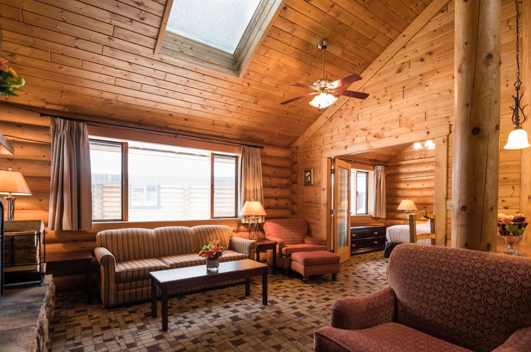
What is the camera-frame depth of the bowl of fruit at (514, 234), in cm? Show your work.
Opposite edges: (517, 213), (517, 255)
Real span parallel to the image plane ≈ 32.9 cm
Span in pixels = 255 − 213 = 42 px
Focal length ≈ 290 px
Depth = focal length × real span ÷ span in pixels = 290 × 32.9 ÷ 42 = 227.2 cm
